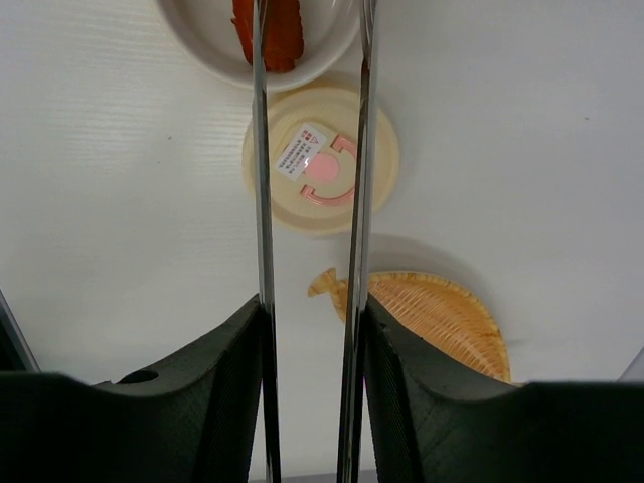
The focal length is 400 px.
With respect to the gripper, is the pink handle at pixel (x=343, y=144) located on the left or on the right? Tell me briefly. right
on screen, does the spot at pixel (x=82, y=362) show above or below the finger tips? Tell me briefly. The spot at pixel (x=82, y=362) appears below the finger tips in the picture.
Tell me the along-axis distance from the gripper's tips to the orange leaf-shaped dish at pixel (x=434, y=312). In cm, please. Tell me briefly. About 12 cm, forward only.
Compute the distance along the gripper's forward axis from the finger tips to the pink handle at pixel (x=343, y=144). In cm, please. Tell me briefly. 15 cm in the pointing direction.
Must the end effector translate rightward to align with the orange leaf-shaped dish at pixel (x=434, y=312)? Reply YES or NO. YES
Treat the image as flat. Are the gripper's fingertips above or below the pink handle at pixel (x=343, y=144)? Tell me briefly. In the image, the gripper's fingertips are below the pink handle at pixel (x=343, y=144).
